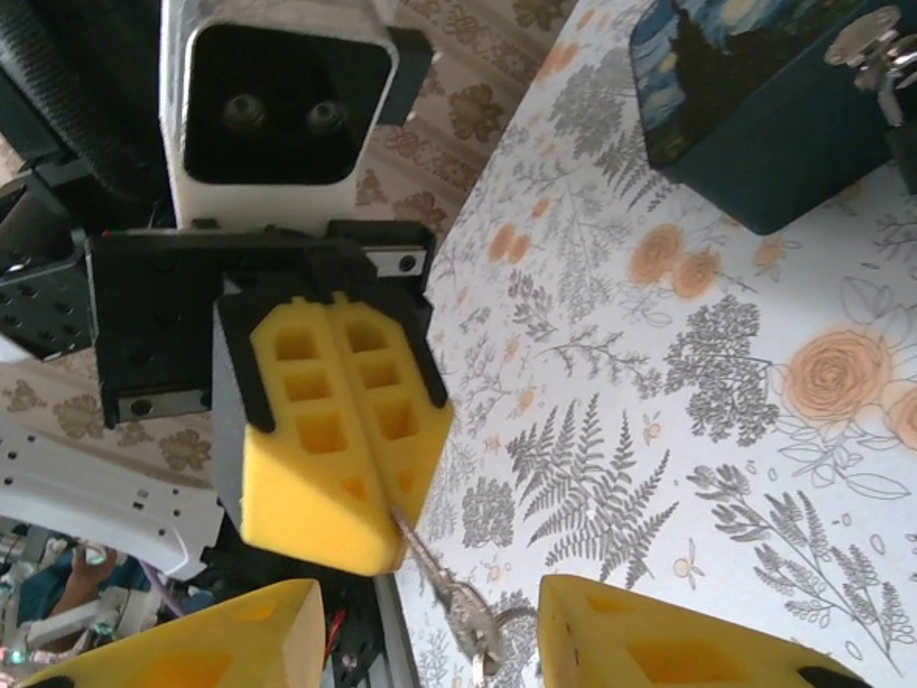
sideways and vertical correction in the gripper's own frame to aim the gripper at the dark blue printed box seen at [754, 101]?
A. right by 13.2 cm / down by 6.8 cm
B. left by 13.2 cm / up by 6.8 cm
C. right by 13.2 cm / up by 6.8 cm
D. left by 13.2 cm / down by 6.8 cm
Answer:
C
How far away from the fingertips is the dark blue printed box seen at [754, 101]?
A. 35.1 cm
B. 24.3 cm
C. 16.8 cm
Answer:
B
